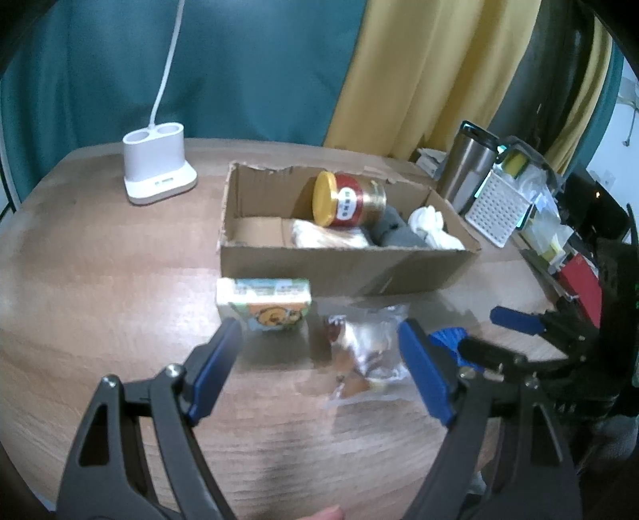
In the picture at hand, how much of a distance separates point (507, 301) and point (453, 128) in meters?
0.473

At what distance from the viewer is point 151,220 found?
23.4cm

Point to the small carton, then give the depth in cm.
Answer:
(266, 304), 15.3 cm

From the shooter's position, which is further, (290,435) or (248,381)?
(248,381)

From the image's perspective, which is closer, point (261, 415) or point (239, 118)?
point (261, 415)

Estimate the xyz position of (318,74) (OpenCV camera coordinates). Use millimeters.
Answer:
(-1, -347, 366)

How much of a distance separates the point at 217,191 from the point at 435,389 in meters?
0.320

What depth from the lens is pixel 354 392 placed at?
0.141 metres

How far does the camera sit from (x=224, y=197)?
0.180m

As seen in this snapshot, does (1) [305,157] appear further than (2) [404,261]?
Yes

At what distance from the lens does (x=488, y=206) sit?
0.364 metres

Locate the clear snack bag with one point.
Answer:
(366, 354)

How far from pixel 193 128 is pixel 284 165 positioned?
21.7 centimetres

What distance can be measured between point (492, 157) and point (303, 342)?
0.428m

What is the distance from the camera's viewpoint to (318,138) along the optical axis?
1.601ft

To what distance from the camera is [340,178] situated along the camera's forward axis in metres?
0.228

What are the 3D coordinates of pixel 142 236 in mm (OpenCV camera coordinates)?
(-191, -24, 215)

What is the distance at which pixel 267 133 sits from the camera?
450 millimetres

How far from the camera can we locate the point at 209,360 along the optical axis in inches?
3.08
